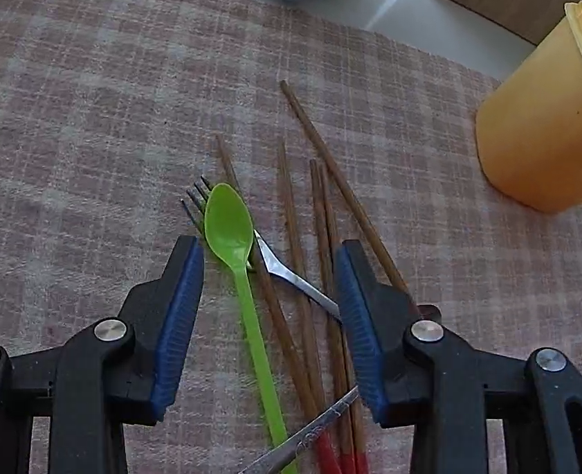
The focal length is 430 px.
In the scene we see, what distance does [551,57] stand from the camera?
24.4 centimetres

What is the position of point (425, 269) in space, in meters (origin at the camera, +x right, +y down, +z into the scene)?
(0.087, 0.023, 0.270)

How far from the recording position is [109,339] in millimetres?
78

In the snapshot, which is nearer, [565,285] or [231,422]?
[231,422]

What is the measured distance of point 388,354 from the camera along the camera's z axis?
0.271 ft

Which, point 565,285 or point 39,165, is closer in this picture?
point 39,165

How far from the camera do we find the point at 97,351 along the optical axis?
0.244 feet

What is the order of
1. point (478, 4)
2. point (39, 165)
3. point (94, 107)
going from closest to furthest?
point (39, 165), point (94, 107), point (478, 4)

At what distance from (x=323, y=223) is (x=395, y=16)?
23.5cm

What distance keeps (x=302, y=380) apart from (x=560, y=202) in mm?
264

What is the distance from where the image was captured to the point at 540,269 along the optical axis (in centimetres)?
31.8

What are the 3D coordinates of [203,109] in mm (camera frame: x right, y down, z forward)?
(-52, -75, 242)

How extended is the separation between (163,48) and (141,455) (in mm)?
236

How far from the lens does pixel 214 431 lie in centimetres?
19.3

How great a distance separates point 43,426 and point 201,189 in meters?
0.150

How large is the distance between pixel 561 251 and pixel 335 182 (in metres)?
0.241

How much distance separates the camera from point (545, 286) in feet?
1.030

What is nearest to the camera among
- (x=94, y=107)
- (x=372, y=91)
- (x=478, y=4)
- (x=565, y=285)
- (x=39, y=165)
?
(x=39, y=165)

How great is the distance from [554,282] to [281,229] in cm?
25.3

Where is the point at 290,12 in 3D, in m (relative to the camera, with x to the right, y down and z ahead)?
(0.001, -0.171, 0.296)

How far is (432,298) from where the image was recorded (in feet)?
0.872

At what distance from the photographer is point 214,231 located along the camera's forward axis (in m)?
0.212

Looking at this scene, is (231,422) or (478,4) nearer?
(231,422)
